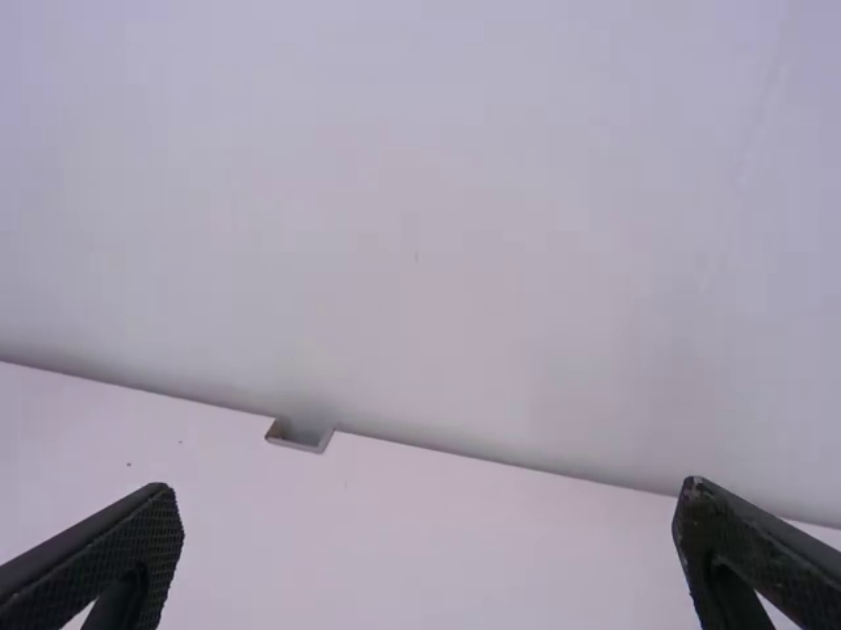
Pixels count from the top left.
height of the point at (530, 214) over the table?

24.3 centimetres

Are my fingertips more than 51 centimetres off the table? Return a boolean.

False

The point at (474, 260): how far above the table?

20.0 centimetres

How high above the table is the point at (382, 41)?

35.2 centimetres

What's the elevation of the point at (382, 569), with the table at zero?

0.0 centimetres

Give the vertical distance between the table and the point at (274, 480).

0.0 centimetres

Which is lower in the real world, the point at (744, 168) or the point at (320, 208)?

The point at (320, 208)

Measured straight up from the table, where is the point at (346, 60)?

33.9 centimetres

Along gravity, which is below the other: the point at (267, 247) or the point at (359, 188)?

The point at (267, 247)

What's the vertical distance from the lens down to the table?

40.1 centimetres

